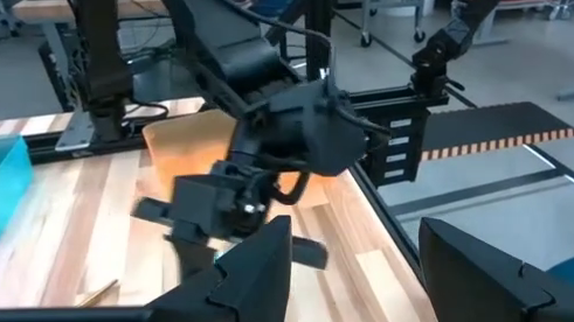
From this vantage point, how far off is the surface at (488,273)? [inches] 2.6 in.
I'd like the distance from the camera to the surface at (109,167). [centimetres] 63.0 cm.
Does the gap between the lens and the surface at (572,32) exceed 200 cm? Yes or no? Yes.
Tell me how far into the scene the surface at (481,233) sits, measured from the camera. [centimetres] 164.1 cm.
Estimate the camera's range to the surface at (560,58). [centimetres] 339.5 cm.
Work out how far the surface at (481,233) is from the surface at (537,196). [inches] 18.4 in.
